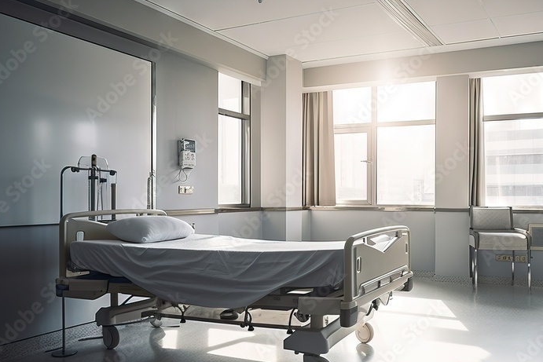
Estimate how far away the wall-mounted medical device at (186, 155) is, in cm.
493.4
